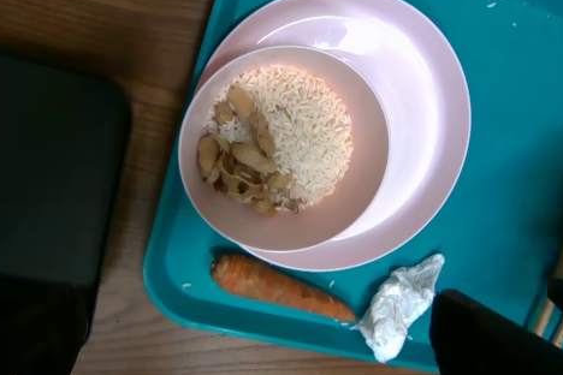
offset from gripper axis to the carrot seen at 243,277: Left by 0.010m, then down by 0.111m
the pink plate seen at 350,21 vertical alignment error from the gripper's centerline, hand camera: Up by 0.046m
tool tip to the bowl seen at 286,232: 0.154m
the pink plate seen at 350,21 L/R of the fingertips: Right
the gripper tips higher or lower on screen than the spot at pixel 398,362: Higher
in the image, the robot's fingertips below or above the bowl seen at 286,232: Below
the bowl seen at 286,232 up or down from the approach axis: Down
